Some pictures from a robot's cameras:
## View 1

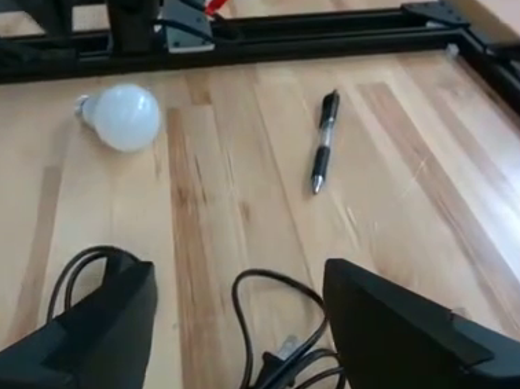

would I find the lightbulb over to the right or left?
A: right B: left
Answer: B
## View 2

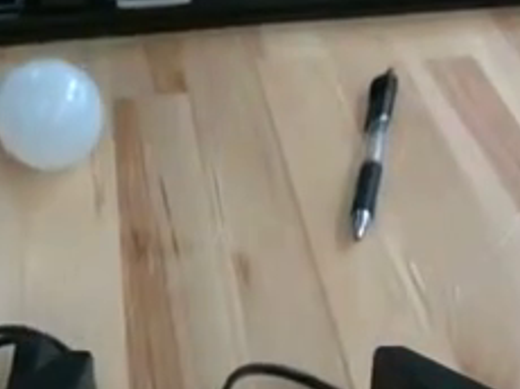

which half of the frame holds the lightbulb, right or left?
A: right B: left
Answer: B
